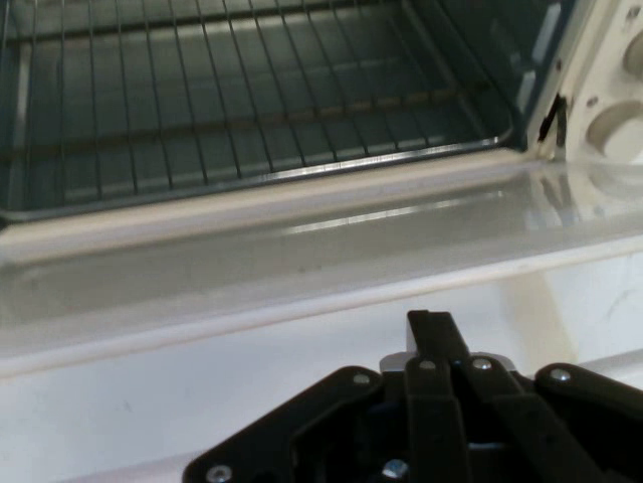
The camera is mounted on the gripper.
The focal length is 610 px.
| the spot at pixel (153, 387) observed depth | 13.7 inches |
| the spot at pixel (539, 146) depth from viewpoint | 14.9 inches |
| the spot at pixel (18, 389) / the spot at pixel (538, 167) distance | 13.4 inches |
